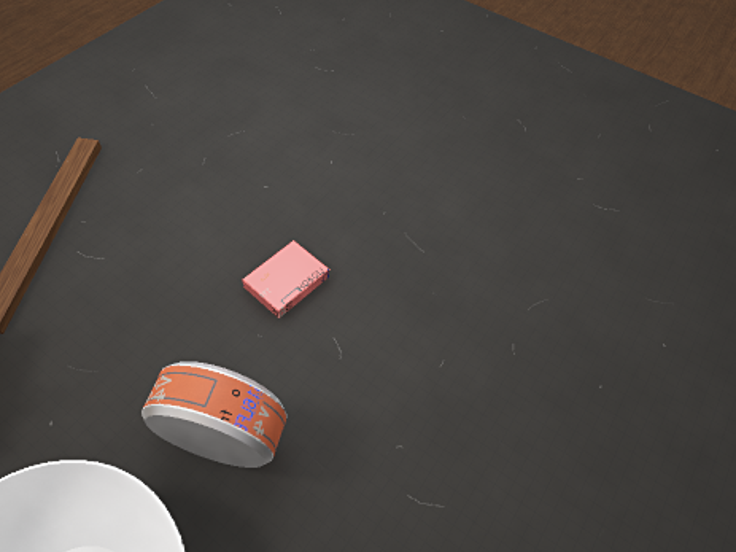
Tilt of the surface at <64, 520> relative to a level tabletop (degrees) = 42°
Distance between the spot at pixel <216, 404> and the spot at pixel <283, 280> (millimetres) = 153 mm
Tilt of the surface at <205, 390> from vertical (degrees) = 90°
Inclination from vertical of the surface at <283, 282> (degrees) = 90°
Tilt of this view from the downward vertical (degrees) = 35°
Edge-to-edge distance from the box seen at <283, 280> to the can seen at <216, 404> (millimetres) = 84 mm
